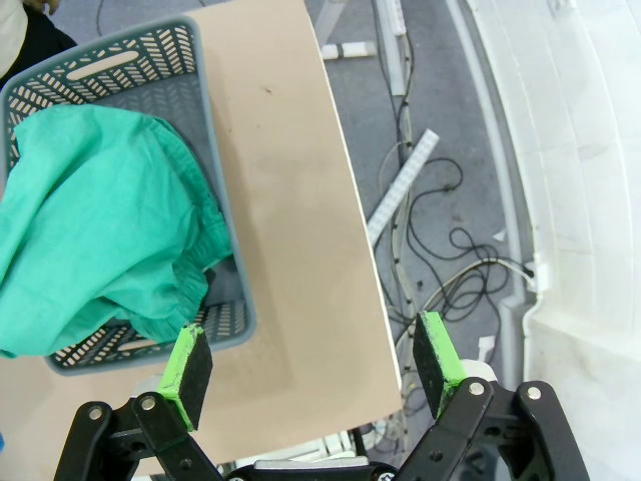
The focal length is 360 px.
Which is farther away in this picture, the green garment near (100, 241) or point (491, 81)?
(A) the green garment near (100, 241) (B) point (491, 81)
B
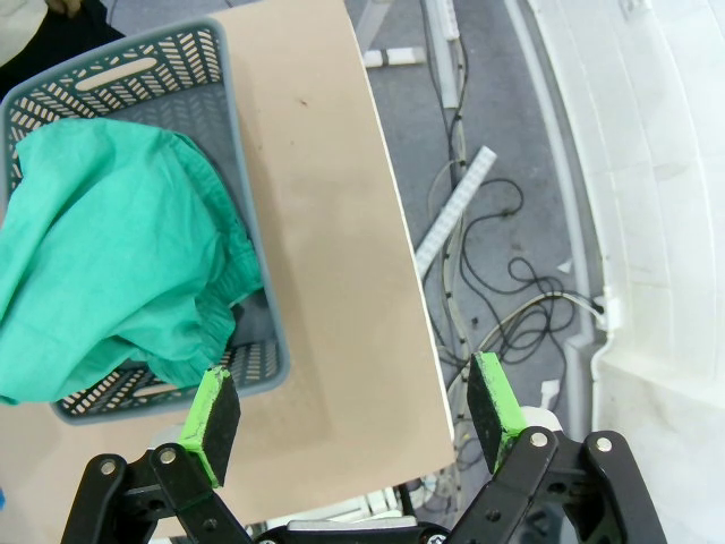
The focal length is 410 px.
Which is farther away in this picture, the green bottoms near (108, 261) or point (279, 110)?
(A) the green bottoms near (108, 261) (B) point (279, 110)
B
